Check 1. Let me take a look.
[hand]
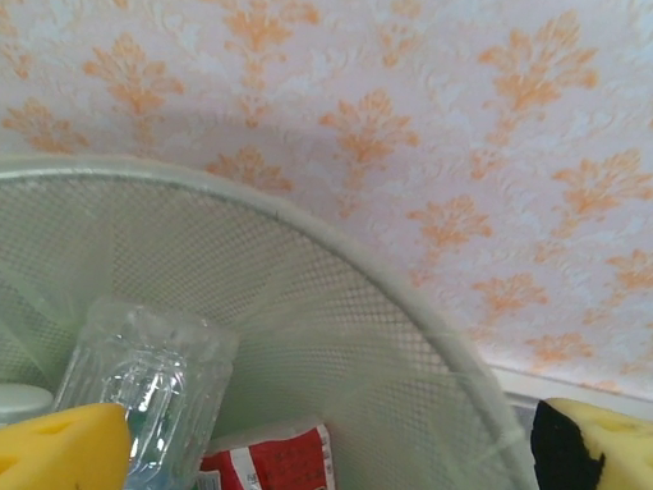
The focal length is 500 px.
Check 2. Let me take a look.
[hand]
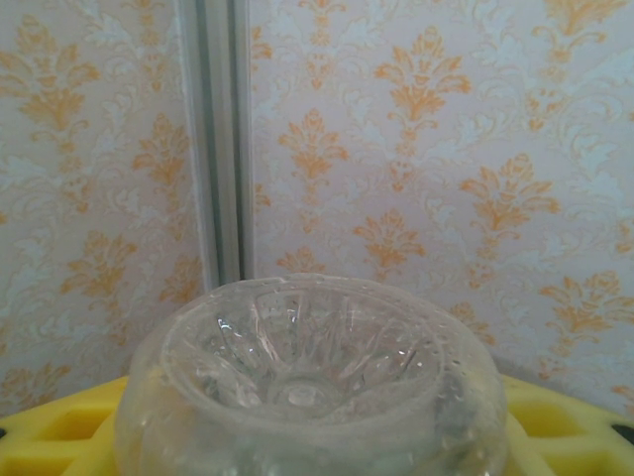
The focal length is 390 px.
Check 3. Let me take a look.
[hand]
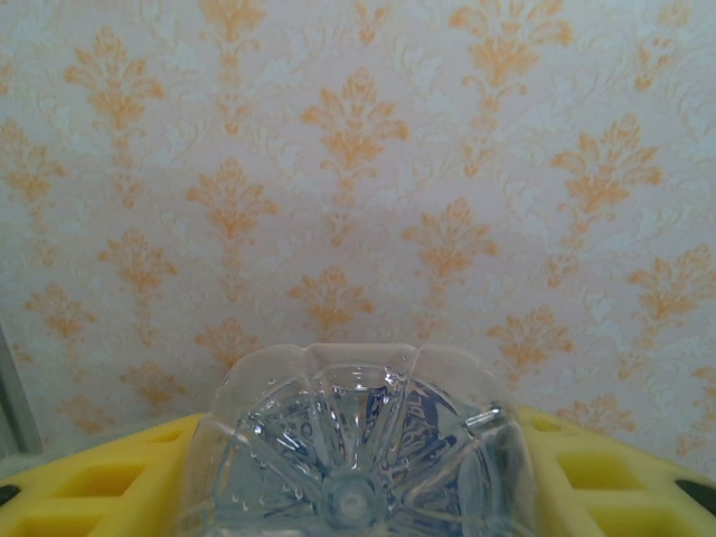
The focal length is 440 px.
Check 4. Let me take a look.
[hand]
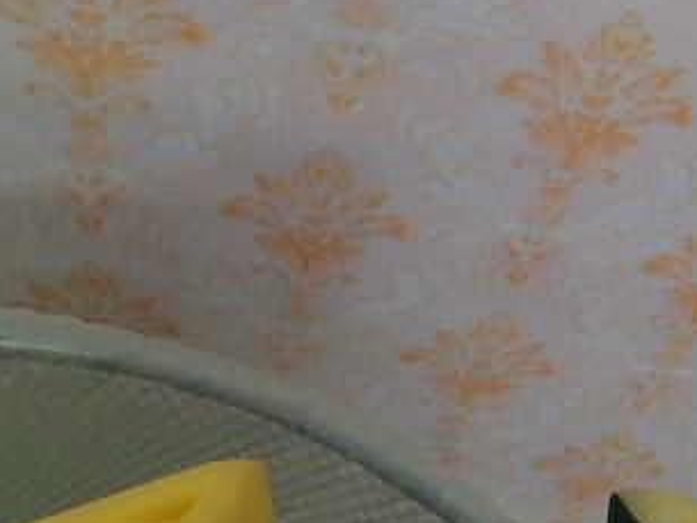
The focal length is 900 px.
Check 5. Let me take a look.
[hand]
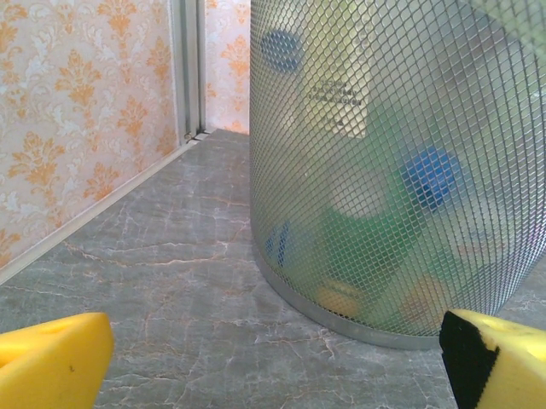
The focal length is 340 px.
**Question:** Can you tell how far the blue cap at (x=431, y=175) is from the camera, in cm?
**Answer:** 13.8 cm.

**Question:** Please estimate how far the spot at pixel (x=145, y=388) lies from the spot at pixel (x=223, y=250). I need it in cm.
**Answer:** 12.1 cm.

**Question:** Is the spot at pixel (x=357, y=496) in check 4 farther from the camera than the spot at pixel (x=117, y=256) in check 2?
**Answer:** Nope.

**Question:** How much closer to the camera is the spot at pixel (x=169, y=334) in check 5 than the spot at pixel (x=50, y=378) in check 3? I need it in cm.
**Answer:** 18.4 cm.

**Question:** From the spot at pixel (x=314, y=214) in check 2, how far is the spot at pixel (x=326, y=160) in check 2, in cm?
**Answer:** 5.2 cm.

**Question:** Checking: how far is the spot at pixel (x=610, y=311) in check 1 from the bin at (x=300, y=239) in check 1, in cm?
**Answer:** 32.3 cm.

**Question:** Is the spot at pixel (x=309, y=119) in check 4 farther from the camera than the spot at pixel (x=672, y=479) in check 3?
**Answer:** Yep.

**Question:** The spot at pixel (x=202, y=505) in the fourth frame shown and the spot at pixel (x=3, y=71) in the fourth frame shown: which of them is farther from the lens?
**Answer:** The spot at pixel (x=3, y=71) in the fourth frame shown.

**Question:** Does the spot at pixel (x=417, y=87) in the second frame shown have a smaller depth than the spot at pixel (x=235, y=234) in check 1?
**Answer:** Nope.

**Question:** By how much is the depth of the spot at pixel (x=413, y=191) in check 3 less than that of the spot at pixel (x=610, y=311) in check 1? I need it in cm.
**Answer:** 13.0 cm.

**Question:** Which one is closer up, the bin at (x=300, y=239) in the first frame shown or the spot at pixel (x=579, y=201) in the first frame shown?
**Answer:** The bin at (x=300, y=239) in the first frame shown.

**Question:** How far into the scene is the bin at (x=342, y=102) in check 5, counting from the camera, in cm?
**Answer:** 13.6 cm.

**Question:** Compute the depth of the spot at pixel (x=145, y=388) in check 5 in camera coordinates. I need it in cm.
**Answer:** 18.3 cm.

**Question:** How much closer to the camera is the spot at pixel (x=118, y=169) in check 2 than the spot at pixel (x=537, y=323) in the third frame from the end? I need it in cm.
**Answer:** 4.1 cm.

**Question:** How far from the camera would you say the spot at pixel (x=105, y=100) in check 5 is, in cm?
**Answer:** 38.0 cm.

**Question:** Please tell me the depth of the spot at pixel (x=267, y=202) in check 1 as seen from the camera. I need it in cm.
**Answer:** 17.5 cm.

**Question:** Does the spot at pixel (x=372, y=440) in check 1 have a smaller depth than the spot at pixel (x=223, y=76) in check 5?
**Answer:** Yep.

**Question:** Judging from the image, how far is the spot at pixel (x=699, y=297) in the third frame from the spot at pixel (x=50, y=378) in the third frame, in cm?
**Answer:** 51.2 cm.

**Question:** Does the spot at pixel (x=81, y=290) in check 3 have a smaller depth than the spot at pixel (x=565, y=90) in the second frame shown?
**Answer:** Nope.

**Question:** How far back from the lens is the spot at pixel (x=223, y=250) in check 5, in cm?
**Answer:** 28.2 cm.

